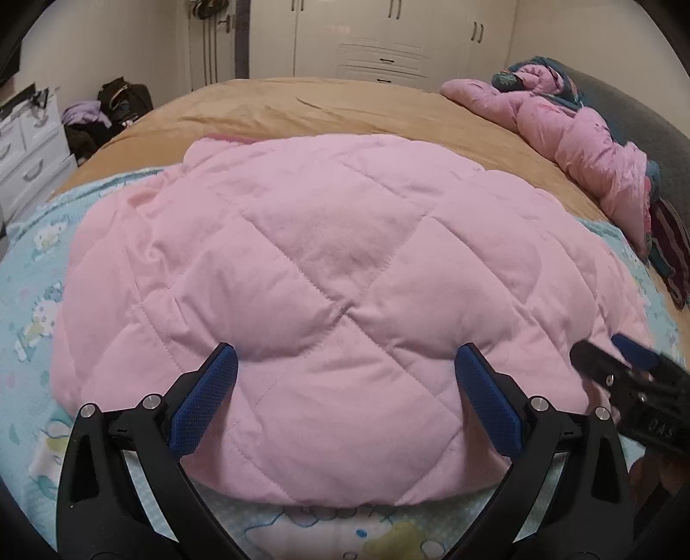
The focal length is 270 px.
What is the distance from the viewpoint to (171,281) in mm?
116

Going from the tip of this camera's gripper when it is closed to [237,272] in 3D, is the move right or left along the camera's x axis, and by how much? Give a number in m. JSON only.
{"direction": "left", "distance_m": 0.046}

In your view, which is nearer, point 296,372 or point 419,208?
point 296,372

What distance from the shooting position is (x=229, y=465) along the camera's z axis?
74 millimetres

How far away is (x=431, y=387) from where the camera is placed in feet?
0.302

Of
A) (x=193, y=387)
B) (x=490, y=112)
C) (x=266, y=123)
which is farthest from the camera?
(x=490, y=112)

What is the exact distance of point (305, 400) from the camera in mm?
86

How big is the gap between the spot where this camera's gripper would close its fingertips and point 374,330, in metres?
0.035

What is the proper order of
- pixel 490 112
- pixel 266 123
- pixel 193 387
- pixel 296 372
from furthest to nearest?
pixel 490 112 > pixel 266 123 > pixel 296 372 > pixel 193 387

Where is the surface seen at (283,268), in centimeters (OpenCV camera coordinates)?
(-2.6, -0.3, 11.0)

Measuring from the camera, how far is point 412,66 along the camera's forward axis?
1764mm

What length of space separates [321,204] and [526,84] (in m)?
1.432

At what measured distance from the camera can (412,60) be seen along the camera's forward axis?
5.624ft

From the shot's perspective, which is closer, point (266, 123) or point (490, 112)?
point (266, 123)

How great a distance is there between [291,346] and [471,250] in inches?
3.83

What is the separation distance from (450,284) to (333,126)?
0.494 m

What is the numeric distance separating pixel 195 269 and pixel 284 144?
137mm

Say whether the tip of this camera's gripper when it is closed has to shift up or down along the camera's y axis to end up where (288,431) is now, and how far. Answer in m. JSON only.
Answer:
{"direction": "down", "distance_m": 0.020}

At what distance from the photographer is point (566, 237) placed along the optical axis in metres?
0.147

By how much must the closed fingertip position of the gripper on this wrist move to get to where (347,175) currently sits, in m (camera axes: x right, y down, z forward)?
(0.002, -0.093, 0.020)

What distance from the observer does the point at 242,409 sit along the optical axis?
0.287 ft

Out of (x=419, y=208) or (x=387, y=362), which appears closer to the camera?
(x=387, y=362)

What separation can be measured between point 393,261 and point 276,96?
914 mm

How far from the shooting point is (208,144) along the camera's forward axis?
22.6 cm

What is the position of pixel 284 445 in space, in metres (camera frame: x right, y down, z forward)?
(-0.021, 0.060, 0.077)

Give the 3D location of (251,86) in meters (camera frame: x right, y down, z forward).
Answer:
(-0.412, -0.826, 0.896)

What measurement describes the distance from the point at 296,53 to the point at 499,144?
6.405ft
